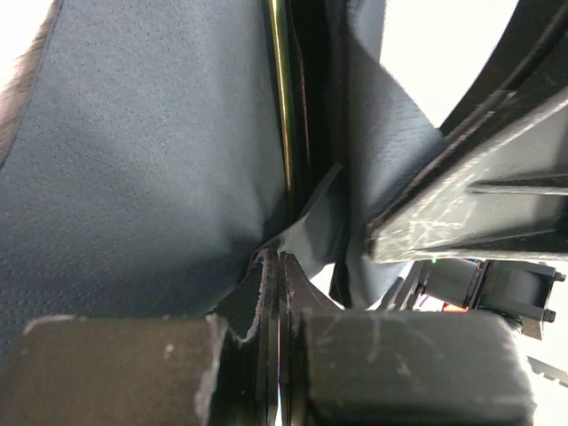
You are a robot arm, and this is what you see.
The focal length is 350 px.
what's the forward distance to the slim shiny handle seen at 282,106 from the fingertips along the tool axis Around 0.034 meters forward.
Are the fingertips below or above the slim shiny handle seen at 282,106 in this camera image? The fingertips appear below the slim shiny handle seen at 282,106 in the camera image.
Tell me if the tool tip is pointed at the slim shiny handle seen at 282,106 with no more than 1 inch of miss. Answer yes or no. no
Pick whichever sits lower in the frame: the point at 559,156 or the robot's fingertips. The robot's fingertips are lower in the frame.
